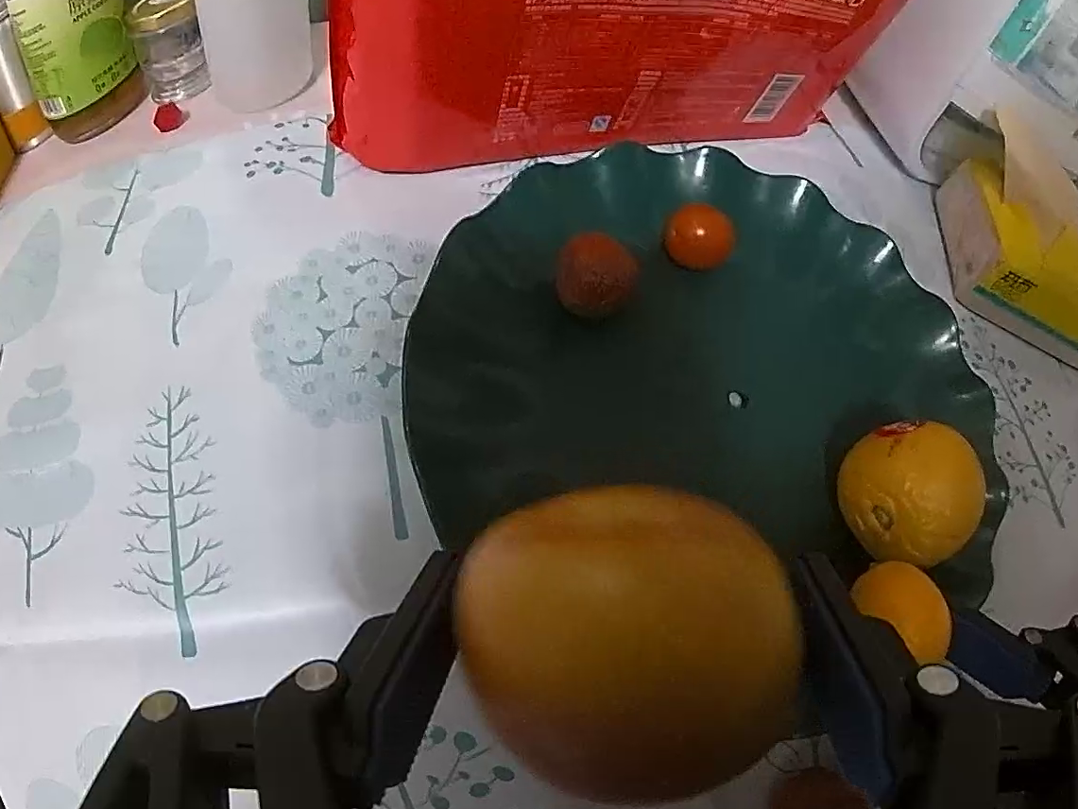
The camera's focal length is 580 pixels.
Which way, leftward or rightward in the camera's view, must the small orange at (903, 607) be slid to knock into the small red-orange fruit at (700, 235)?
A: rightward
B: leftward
B
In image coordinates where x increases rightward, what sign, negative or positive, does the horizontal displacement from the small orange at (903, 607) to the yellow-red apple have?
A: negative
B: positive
A
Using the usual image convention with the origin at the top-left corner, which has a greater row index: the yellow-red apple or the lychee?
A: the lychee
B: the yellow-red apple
B
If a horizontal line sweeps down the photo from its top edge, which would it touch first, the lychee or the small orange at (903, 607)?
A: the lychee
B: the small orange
A
